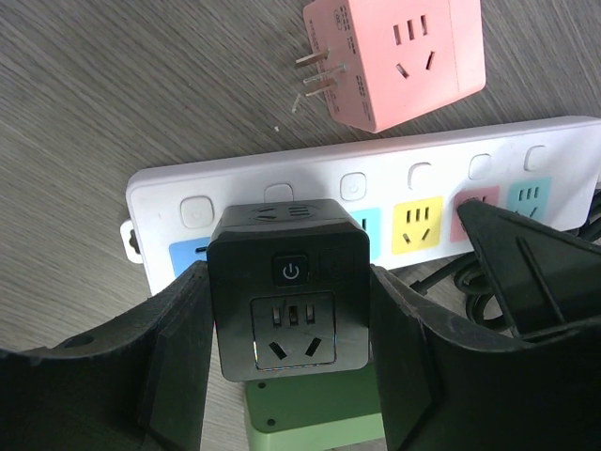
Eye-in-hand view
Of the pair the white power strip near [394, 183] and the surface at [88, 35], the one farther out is the white power strip near [394, 183].
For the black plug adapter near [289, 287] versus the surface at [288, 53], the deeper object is the surface at [288, 53].
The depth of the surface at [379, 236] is 217mm.
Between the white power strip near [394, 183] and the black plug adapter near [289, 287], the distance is 105mm.
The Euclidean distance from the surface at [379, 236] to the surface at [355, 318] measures 88mm.
